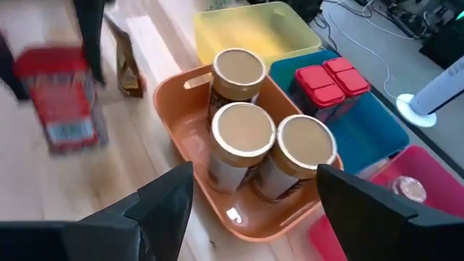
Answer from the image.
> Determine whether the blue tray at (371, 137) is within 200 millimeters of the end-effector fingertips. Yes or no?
No.
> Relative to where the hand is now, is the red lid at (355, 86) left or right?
right
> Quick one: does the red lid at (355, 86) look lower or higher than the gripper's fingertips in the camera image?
Higher.
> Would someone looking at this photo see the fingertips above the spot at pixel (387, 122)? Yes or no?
No.
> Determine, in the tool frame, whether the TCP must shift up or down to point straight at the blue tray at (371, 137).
down
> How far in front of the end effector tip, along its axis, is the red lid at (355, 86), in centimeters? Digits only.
22.5
